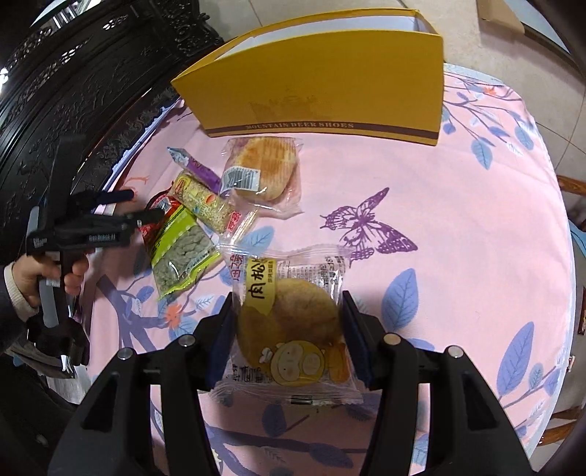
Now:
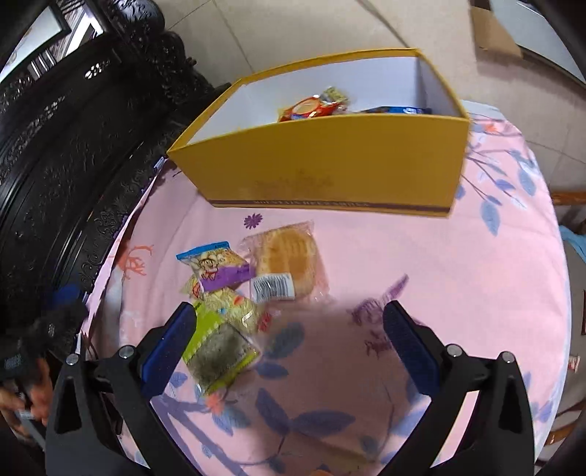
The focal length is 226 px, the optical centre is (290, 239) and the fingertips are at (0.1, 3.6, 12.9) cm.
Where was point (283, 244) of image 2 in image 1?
[262, 147]
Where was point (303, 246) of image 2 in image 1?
[282, 152]
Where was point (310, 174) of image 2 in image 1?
[297, 93]
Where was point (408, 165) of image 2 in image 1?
[386, 80]
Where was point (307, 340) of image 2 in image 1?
[274, 242]
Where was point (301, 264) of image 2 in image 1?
[274, 166]
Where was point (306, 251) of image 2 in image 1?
[283, 157]
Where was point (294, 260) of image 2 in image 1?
[268, 162]
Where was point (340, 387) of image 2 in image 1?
[305, 295]
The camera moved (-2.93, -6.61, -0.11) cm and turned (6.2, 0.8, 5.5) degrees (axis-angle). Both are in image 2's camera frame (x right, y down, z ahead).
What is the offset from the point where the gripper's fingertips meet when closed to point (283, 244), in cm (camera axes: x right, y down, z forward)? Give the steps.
Match in image 1: (262, 147)
Lens distortion: too large to triangulate
Estimated depth ~ 20.7 cm
Right of the camera = (x - centre x) * depth / focal length = (283 - 290) * 20.7 / 226 = -0.6 cm
Down from the camera = (y - centre y) * depth / focal length = (244 - 239) * 20.7 / 226 = 0.5 cm
From the fingertips = (right, down, depth) - fingertips = (-0.6, 0.5, 20.7) - (0.1, 3.6, 12.9) = (-0.7, -3.1, 7.8) cm
If I closed now, would that point be between the fingertips? no
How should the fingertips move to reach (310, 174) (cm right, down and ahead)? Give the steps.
Match in image 1: (297, 93)
Lens distortion: too large to triangulate
Estimated depth ~ 21.2 cm
Right of the camera ~ 1.8 cm
Down from the camera ~ -6.3 cm
From the fingertips = (right, down, depth) - fingertips = (1.8, -6.3, 21.2) - (0.1, 3.6, 12.9) = (1.7, -9.9, 8.3) cm
If I closed now, would that point be between the fingertips? no
